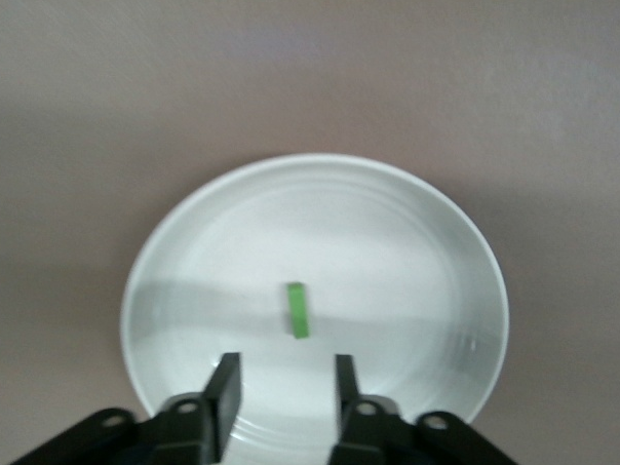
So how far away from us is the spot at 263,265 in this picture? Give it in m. Maybe 0.214 m.
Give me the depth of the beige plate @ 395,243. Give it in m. Depth: 0.212 m.
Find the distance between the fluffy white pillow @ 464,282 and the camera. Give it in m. The camera can't see the fluffy white pillow from here.
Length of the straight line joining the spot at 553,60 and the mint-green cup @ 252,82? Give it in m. I can't spot any mint-green cup.
